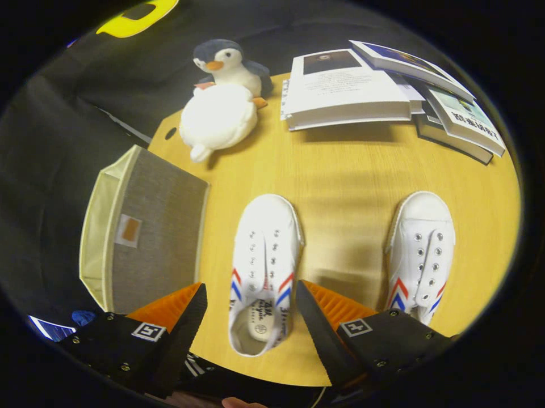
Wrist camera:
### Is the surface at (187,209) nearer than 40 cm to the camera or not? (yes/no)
yes

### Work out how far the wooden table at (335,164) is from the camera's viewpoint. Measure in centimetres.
approx. 25.3 cm

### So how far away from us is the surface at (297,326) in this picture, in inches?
approx. 7.4 in

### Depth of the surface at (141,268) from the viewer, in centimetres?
approx. 18.5 cm

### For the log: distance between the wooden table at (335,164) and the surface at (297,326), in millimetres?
approx. 256 mm

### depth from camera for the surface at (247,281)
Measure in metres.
approx. 0.197 m

